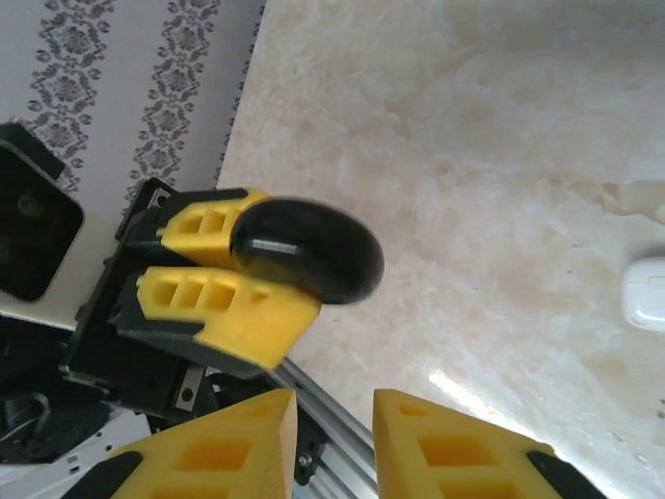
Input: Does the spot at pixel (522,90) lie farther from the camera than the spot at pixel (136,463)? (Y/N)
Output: Y
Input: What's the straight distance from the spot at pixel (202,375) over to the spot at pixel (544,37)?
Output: Roughly 34.4 cm
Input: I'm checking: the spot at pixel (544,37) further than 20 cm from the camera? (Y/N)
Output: Y
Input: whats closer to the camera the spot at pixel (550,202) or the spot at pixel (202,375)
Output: The spot at pixel (202,375)
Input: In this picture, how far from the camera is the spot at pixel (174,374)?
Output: Roughly 18.1 cm
